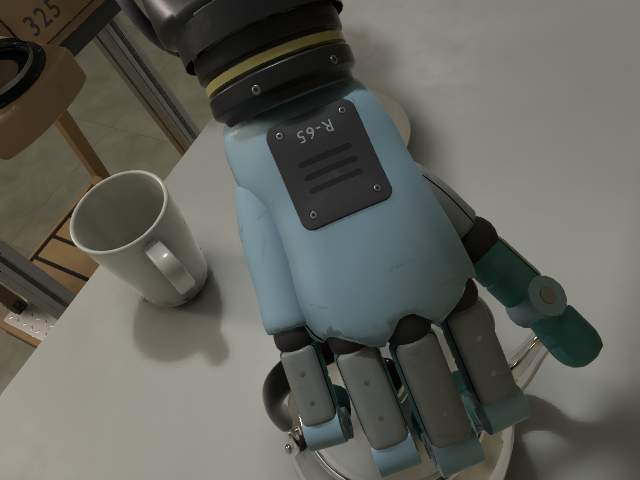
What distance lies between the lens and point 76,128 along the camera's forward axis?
137.6 centimetres

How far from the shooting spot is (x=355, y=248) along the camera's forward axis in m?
0.181

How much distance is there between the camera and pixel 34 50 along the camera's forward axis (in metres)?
0.678

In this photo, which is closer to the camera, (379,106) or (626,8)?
(379,106)

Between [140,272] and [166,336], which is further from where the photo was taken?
[166,336]

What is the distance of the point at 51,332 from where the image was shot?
512mm

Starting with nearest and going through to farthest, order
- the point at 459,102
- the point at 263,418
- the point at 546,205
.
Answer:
the point at 263,418, the point at 546,205, the point at 459,102

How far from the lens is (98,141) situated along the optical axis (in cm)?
205.9

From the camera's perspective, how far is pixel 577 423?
14.73 inches

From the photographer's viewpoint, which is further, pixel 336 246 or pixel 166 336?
pixel 166 336

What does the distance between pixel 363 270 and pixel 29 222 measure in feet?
6.572

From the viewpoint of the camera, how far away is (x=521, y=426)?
0.380m

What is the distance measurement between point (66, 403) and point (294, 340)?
0.370 metres

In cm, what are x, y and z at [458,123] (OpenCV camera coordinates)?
(14.6, -12.3, 55.5)

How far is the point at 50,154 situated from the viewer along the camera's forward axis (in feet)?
6.803

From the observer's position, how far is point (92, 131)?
210.1 cm

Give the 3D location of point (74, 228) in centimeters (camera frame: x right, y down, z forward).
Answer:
(-19.9, -0.9, 42.6)

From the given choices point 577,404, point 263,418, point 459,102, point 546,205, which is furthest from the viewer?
point 459,102

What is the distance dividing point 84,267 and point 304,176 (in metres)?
1.229

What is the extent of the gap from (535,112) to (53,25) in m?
0.697

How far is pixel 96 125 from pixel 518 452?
2122mm

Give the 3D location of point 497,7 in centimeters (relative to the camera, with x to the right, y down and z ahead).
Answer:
(21.9, -28.7, 64.9)

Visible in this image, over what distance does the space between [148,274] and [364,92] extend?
30.0cm
